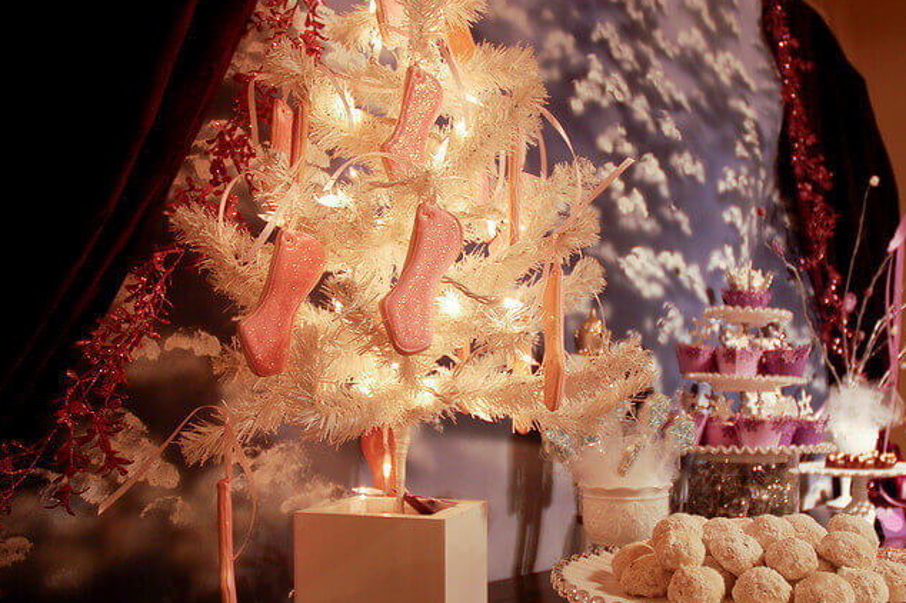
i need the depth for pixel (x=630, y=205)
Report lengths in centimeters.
124.4
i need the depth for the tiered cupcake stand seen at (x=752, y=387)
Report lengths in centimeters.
115.2
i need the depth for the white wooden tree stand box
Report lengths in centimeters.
66.8
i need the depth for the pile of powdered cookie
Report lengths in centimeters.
62.3
